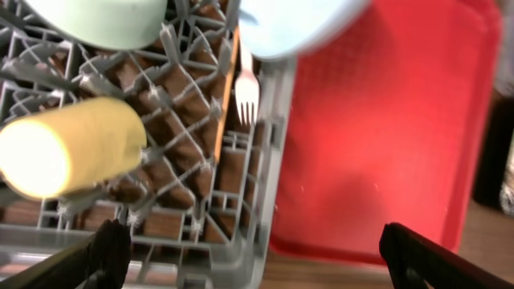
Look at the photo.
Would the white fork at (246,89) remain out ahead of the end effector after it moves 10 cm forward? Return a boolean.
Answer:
true
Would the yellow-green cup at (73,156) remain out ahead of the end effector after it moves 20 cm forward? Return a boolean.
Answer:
false
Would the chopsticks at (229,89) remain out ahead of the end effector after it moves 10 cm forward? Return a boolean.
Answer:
true
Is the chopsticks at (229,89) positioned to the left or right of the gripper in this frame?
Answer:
left
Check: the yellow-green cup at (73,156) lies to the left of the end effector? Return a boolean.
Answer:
true
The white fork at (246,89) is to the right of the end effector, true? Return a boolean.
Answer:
false
